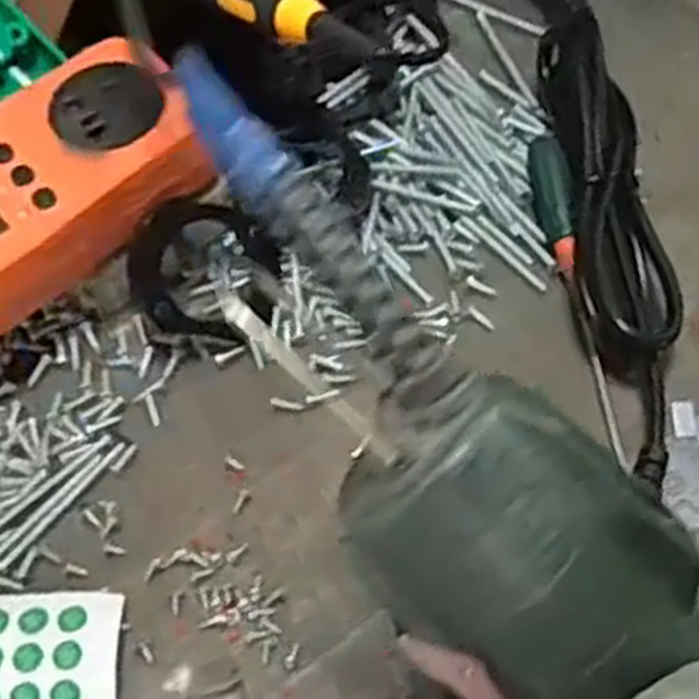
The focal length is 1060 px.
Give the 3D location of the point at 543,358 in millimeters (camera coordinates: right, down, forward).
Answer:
(76, 4, 408)

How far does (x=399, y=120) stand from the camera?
1.508ft

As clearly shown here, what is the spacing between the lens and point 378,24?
0.46m

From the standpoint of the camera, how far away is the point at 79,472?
0.40 meters

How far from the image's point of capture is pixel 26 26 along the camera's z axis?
0.44 m

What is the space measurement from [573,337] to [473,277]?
4.7 cm

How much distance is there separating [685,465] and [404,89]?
0.20 meters

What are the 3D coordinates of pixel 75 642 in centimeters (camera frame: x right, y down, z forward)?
(-9.1, 9.9, 35.5)

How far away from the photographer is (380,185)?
442 mm

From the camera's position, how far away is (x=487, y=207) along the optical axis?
0.44 m

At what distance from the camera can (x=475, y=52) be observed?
1.605ft

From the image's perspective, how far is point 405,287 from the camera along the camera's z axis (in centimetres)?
42.4

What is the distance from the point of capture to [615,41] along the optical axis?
1.590 feet

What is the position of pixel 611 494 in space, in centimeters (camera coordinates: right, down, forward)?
(5.0, 2.8, 19.5)
